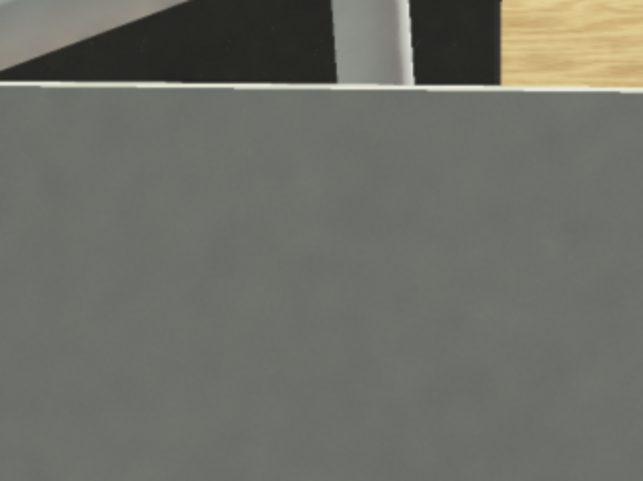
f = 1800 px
How do the spot at pixel 489,250 and the spot at pixel 99,69 compare, which is closer to the camera?
[A] the spot at pixel 99,69
[B] the spot at pixel 489,250
Answer:
B
Depth to the spot at pixel 90,419, please.
[A] 9.9 inches
[B] 5.1 inches
Answer:
A
Would the spot at pixel 389,474 be farther from the viewpoint than the spot at pixel 472,35?
[A] Yes
[B] No
Answer:
B
The spot at pixel 274,470 — depth?
[A] 14.0 inches
[B] 9.5 inches
Answer:
B
At what distance from the camera does the spot at pixel 116,57 appear?
[A] 17.9 inches
[B] 51.4 inches
[C] 30.3 inches
[D] 10.6 inches
Answer:
B
Taking depth into account, what's the distance between the spot at pixel 472,35 and the spot at pixel 274,470?
[A] 17.0 inches
[B] 11.7 inches
[C] 35.6 inches
[D] 24.6 inches
Answer:
C
